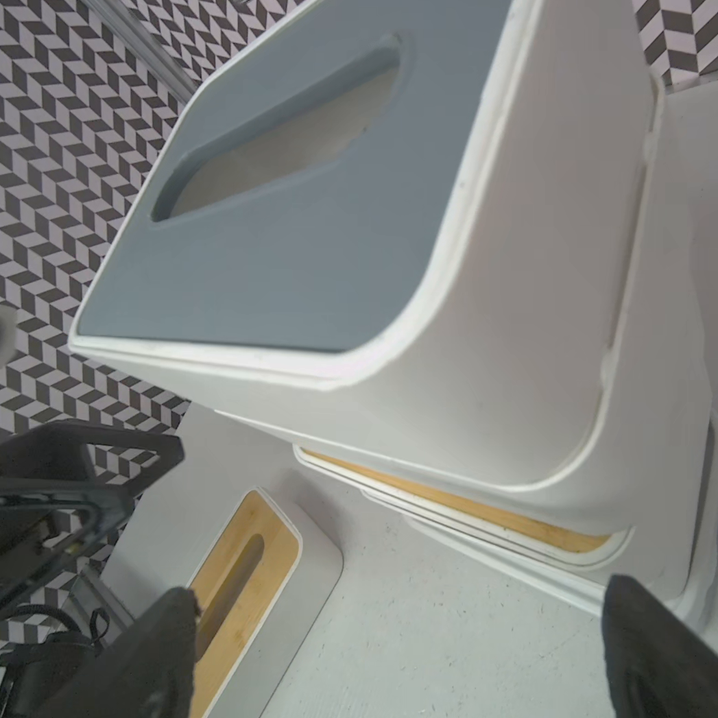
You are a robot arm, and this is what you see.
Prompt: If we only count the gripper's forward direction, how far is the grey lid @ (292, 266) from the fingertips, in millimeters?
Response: Approx. 38 mm

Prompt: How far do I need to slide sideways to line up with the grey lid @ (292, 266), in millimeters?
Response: Left 20 mm

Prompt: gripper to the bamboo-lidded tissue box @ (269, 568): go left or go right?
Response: Left

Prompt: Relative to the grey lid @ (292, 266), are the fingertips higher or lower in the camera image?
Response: Lower

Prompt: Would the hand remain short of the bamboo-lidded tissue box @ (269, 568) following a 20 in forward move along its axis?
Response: Nope

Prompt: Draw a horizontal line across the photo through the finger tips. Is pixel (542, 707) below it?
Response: Yep

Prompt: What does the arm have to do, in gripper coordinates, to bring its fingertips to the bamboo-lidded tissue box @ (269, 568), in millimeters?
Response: Left 93 mm, down 287 mm, forward 241 mm

